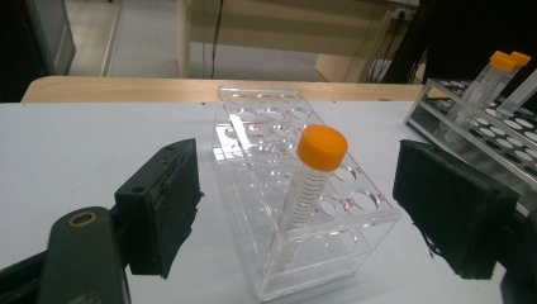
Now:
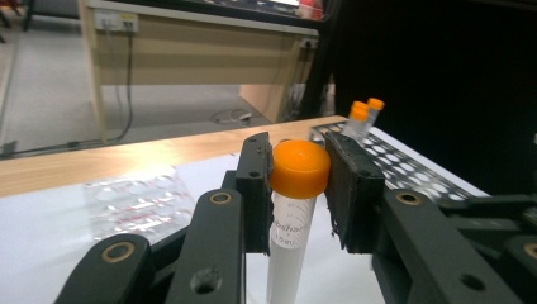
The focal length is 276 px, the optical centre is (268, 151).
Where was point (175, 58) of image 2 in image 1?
[260, 20]
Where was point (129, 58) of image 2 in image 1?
[219, 17]
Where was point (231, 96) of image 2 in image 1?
[306, 68]
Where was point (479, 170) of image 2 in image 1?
out of view
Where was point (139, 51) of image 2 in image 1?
[229, 10]
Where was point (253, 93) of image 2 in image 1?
[330, 67]
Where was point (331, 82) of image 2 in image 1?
[421, 62]
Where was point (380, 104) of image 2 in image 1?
[525, 58]
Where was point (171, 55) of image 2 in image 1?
[257, 16]
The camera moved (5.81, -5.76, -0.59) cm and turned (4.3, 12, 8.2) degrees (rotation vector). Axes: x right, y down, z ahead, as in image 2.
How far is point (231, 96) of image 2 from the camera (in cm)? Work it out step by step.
Same point in image 1: (306, 68)
Lens distortion: small
Corrected for the turn = (306, 68) rotated by (-4.3, -12, -8.2) degrees = (237, 90)
Parallax in x = 237 - 231 = 6 px, too small to triangulate
Depth by eye ≈ 241.6 cm
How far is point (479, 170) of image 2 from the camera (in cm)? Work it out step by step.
Same point in image 1: out of view, so can't triangulate
Depth by eye ≈ 99.0 cm
